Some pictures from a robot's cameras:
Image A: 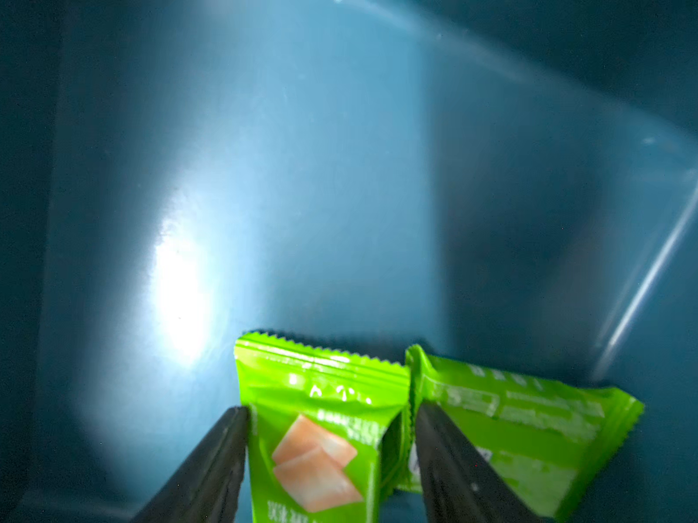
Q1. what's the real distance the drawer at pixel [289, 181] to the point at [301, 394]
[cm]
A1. 6.1

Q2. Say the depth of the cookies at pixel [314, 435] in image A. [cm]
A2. 8.7

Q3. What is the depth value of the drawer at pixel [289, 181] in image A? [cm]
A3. 8.7

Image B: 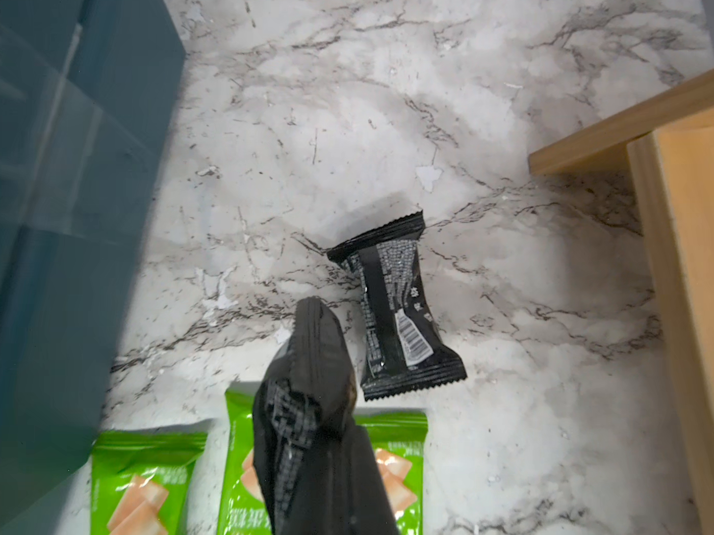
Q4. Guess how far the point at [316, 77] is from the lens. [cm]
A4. 20.0

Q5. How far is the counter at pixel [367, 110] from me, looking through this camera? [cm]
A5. 20.3

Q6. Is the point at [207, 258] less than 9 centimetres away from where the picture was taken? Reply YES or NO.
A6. NO

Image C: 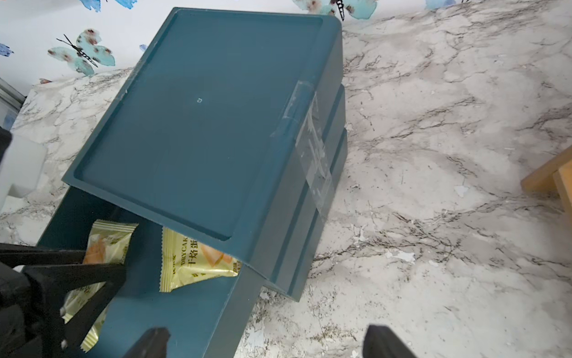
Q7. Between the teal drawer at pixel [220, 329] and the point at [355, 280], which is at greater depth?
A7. point at [355, 280]

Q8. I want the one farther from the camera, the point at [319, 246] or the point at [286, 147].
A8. point at [319, 246]

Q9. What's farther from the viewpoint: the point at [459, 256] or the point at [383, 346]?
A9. point at [459, 256]

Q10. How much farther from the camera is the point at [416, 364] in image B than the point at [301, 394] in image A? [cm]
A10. 8.4

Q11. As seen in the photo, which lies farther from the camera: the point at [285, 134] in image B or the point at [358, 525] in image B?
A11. point at [285, 134] in image B

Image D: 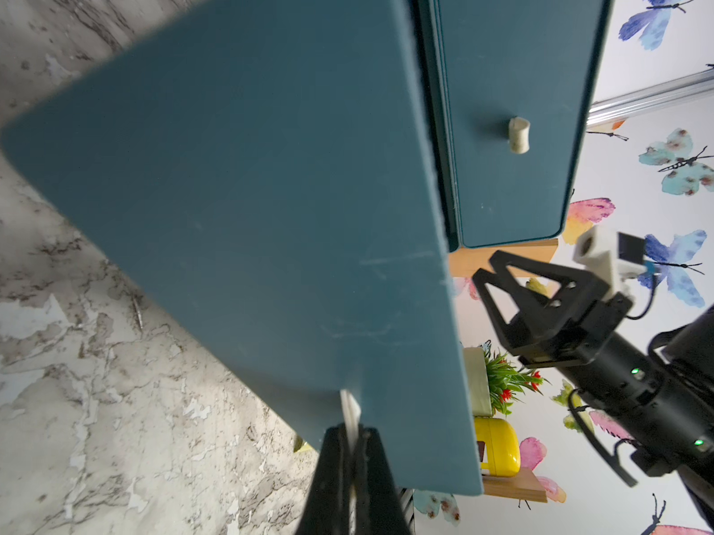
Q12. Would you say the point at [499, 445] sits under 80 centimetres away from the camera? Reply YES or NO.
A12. YES

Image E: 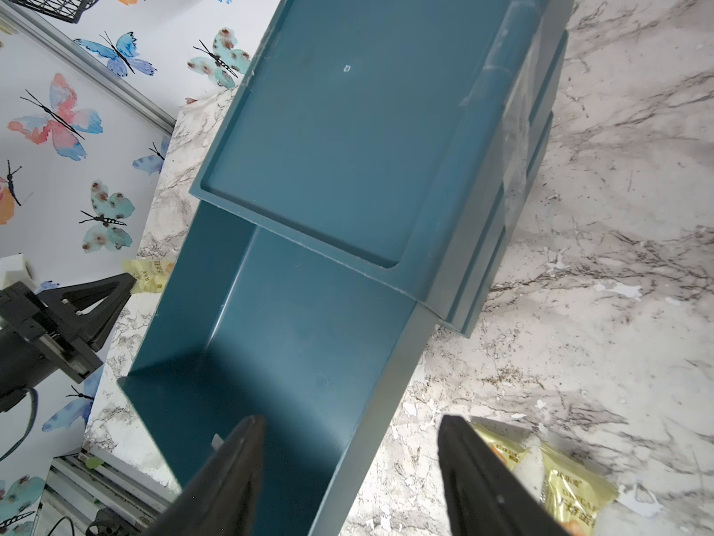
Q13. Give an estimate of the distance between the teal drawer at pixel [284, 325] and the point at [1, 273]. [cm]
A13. 30.3

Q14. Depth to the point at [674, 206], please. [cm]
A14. 27.8

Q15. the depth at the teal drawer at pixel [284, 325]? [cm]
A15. 23.5

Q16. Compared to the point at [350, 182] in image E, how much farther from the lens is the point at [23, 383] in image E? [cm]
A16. 9.7

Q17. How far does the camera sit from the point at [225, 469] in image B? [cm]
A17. 16.1

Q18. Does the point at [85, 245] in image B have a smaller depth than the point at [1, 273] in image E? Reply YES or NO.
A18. YES

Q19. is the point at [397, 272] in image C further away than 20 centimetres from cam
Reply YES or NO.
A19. YES

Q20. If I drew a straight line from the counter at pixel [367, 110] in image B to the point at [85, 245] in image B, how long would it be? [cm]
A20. 15.8

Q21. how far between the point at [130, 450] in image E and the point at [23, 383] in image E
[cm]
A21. 32.0

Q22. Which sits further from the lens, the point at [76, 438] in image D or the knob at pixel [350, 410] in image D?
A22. point at [76, 438] in image D

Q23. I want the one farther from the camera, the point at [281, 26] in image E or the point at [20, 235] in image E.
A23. point at [20, 235] in image E

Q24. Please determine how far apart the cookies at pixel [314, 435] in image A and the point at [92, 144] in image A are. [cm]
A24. 10.0

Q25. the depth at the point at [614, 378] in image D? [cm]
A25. 23.3

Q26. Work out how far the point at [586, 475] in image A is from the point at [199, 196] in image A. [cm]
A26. 15.6

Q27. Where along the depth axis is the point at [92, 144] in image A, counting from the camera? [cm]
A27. 7.5

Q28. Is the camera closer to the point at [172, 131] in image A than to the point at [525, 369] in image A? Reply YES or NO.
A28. YES

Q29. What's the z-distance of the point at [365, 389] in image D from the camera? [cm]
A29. 9.2

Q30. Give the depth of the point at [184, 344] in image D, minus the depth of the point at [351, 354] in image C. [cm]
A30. -18.6

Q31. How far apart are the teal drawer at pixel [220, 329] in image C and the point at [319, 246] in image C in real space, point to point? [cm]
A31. 22.6

